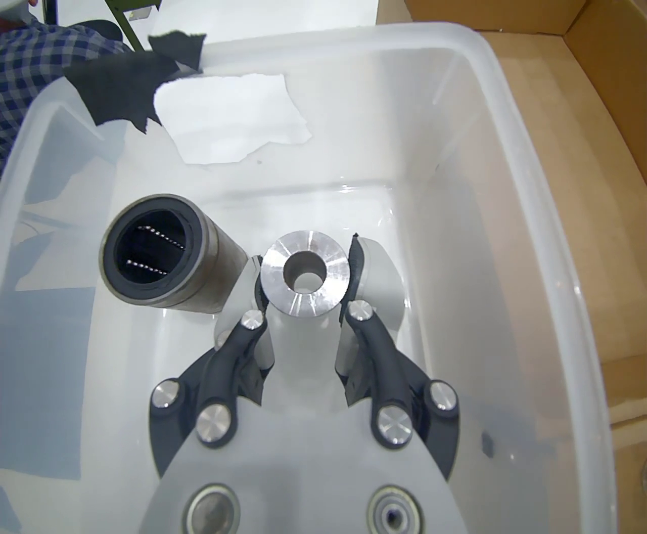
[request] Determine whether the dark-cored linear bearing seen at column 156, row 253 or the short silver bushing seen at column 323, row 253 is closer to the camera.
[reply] short silver bushing
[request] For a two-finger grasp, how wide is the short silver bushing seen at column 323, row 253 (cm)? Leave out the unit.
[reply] 3.9
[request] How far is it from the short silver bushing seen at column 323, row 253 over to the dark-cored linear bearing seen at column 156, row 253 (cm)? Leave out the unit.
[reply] 9.2
